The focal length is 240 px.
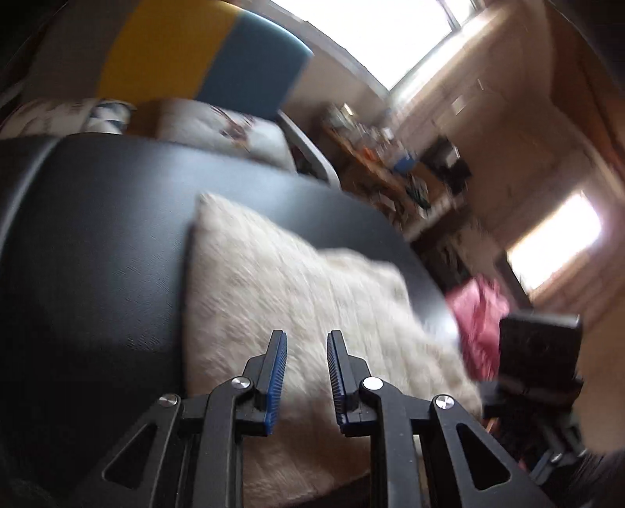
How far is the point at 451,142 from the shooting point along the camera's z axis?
1.799 m

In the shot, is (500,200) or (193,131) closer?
(193,131)

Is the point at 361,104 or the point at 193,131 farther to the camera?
the point at 361,104

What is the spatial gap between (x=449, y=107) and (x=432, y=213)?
99.3cm

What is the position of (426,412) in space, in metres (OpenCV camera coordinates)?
(0.039, 0.045, 0.062)

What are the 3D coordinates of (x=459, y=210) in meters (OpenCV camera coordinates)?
(1.728, -0.710, 2.280)

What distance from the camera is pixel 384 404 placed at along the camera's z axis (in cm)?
6.3

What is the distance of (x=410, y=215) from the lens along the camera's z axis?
5.812 ft

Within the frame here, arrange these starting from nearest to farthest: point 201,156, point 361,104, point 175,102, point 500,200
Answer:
1. point 201,156
2. point 175,102
3. point 361,104
4. point 500,200

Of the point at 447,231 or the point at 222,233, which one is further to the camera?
the point at 447,231

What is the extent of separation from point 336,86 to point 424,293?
3.994ft

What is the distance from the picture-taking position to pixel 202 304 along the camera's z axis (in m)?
0.144

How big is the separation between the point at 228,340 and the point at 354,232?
42.7 centimetres

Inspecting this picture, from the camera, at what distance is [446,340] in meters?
0.486

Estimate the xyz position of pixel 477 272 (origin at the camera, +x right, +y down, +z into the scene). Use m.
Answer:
(1.887, 0.000, 2.179)

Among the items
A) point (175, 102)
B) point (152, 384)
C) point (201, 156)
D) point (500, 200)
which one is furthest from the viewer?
point (500, 200)

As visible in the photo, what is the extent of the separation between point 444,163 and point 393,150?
41.44 inches

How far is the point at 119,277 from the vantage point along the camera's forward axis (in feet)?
0.543

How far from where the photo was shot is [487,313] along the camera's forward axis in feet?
3.625

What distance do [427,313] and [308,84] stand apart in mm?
1215

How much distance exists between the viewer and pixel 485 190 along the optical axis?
2050 mm

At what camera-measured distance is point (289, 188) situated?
1.483 feet

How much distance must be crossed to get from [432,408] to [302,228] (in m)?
0.352
